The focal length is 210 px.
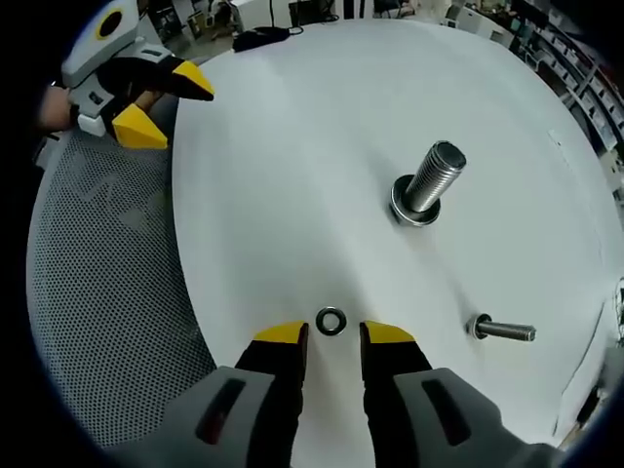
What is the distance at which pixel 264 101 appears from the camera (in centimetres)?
19.1

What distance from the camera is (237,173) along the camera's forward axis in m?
0.164

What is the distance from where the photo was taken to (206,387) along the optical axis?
4.5 cm

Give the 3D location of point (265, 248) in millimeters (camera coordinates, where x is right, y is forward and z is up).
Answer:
(-43, 144, -11)

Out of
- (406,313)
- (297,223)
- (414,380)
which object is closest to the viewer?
(414,380)

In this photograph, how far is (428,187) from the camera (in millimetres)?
101

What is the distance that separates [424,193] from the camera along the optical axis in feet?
0.354

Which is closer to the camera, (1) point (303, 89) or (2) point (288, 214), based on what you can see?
(2) point (288, 214)

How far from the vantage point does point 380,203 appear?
147 mm

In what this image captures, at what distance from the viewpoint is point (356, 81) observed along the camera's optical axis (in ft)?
0.627

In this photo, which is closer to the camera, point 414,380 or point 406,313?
point 414,380

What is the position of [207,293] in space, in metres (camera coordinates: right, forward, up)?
(-0.092, 0.137, -0.047)

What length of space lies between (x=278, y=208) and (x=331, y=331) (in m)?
0.096

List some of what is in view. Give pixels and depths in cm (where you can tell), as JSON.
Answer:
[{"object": "small dark washer", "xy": [331, 322], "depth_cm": 12.7}, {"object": "grey mesh chair", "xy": [97, 292]}, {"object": "white table", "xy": [322, 156], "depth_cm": 16.2}, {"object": "large threaded stud", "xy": [429, 183], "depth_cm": 9.8}, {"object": "thinner bolt", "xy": [505, 331]}]

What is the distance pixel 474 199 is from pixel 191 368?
28.4 cm

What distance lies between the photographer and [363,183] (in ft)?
0.500

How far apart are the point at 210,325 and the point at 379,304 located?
127mm

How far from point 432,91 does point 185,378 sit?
396 mm
